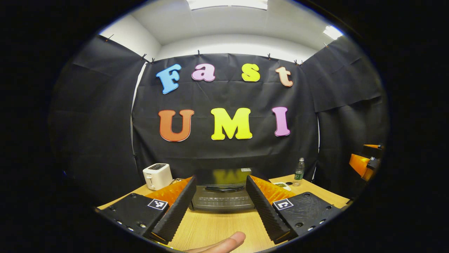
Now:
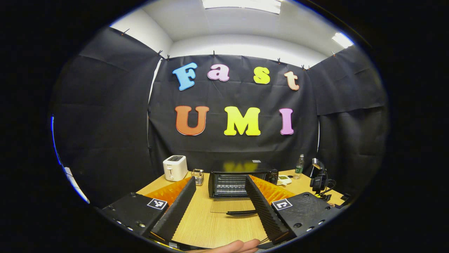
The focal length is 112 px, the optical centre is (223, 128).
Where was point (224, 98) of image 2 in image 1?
[210, 99]
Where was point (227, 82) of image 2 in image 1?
[212, 82]
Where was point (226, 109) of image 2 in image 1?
[212, 111]
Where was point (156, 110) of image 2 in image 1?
[140, 116]
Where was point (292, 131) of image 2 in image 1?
[288, 132]
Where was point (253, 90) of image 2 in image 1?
[242, 89]
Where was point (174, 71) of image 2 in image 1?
[157, 74]
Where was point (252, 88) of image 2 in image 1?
[240, 86]
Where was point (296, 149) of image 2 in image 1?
[294, 151]
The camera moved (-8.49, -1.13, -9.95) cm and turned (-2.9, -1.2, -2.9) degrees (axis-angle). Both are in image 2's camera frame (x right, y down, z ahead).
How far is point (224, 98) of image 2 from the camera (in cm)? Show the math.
Match in image 1: (210, 99)
Lens distortion: too large to triangulate
Depth ≈ 96.7 cm
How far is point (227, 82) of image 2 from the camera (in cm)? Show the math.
Match in image 1: (212, 82)
Lens distortion: too large to triangulate
Depth ≈ 96.4 cm
